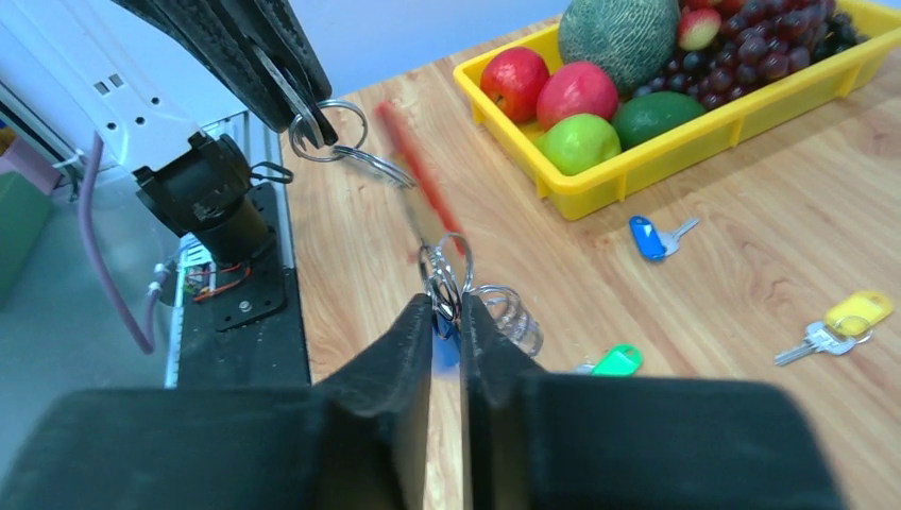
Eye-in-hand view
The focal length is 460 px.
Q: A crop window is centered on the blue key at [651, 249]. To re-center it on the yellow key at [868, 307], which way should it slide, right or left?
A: right
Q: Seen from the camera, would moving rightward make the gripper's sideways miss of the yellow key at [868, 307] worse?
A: no
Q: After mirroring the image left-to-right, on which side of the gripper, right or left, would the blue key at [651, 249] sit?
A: left
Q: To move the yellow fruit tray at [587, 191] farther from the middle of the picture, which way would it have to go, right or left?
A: right
